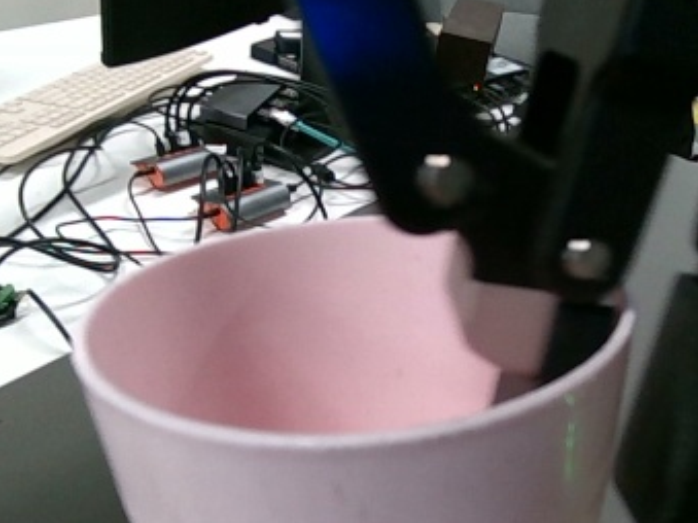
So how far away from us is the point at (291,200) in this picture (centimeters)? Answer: 96.2 cm, roughly.
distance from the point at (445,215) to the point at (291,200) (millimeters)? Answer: Best guess: 866 mm.
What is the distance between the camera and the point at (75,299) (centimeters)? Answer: About 78.1 cm from the camera.
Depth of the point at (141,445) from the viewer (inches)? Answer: Approximately 3.2 in.
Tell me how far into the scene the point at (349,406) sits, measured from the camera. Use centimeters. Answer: That's 14.2 cm.
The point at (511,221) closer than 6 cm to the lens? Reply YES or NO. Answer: NO
